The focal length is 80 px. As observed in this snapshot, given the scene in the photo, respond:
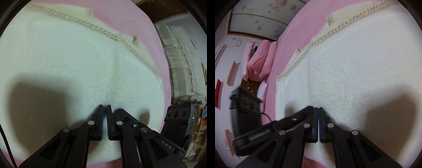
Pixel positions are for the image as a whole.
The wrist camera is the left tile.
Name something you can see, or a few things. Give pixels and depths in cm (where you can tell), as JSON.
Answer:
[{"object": "large white fleecy garment", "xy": [67, 55], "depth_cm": 9.7}, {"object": "pink bed sheet", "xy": [129, 17]}, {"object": "folded pale blanket", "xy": [181, 62]}]

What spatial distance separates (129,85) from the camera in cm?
15.2

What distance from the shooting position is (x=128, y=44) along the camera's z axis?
0.536 ft

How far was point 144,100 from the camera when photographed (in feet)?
0.589

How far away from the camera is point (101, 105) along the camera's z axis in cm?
12.0

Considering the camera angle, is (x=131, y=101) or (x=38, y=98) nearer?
(x=38, y=98)

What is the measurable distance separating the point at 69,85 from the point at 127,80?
10.5 cm

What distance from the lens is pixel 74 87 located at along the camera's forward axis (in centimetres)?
10.3

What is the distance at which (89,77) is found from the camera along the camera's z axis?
0.114m

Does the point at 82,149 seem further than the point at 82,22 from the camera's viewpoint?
No

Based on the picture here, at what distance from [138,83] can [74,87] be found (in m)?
0.134

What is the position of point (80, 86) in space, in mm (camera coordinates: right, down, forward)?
(-31, -2, 108)

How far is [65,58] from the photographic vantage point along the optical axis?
0.096m

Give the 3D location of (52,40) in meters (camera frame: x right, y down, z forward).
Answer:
(-0.073, -0.068, 0.085)

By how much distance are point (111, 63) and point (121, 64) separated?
2.2 cm

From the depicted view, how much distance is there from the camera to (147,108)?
0.622ft

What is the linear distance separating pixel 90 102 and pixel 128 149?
0.274 ft

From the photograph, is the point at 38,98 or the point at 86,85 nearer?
the point at 38,98
